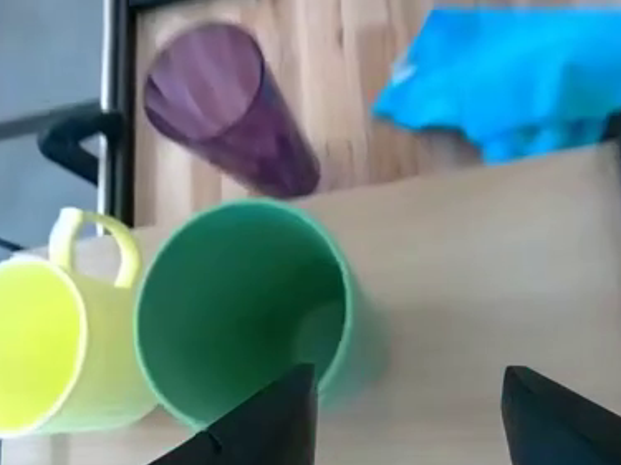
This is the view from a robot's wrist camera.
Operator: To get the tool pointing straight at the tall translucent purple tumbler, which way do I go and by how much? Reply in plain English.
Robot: For a straight-on approach to the tall translucent purple tumbler, shift the end effector 4.9 in to the left and 2.1 in up.
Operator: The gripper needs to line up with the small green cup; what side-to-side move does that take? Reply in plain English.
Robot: Centering the tool tip on the small green cup calls for a sideways translation of 2.6 in to the left.
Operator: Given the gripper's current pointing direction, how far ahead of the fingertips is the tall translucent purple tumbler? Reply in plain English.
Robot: Depth-wise, along the approach, the tall translucent purple tumbler lies in front of the fingers by 12.2 in.
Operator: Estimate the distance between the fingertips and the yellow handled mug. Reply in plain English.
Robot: The yellow handled mug sits 10.7 in from the gripper's fingertips.
